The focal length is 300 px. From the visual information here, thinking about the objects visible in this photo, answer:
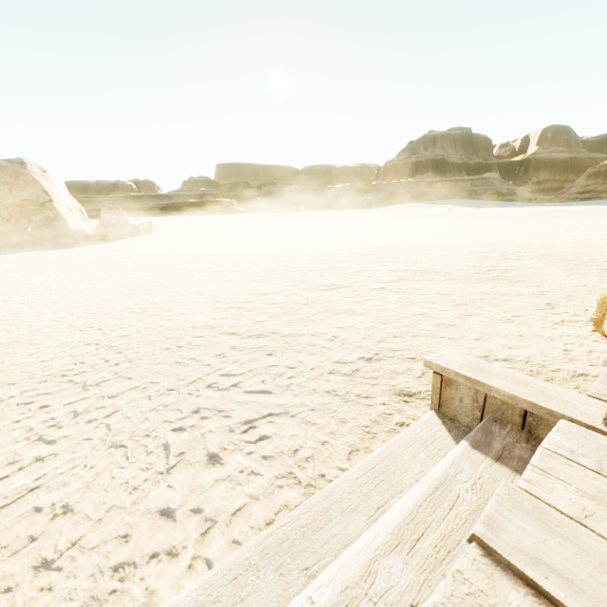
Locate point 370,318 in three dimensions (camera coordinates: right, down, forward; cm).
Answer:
(77, 17, 350)

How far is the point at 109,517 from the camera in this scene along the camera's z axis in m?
1.30

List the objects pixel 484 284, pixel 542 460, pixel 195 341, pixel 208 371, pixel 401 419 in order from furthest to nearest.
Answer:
pixel 484 284 → pixel 195 341 → pixel 208 371 → pixel 401 419 → pixel 542 460

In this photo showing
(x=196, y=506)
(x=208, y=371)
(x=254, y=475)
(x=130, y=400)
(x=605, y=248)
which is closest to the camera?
(x=196, y=506)

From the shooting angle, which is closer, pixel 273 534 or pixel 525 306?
pixel 273 534

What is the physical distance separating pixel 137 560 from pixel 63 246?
54.2ft

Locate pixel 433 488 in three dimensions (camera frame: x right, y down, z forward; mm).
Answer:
(458, 651, 1065)

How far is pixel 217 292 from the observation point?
191 inches

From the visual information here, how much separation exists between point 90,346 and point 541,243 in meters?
11.2

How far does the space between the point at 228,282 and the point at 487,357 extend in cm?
427

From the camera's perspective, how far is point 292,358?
2627mm

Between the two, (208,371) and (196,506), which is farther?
(208,371)

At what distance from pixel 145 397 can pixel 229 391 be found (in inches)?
23.0

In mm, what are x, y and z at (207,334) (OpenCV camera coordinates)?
(-1017, 326, 3205)

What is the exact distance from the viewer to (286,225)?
80.6ft

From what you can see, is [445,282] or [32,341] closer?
[32,341]

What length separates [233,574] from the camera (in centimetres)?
94

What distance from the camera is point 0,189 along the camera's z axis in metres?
13.2

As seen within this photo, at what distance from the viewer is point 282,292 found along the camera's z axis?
4707 mm

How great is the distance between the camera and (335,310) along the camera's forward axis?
3.80 metres

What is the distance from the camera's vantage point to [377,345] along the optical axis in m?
2.80

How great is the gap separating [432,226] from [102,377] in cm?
1846

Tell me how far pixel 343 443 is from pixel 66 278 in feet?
23.5
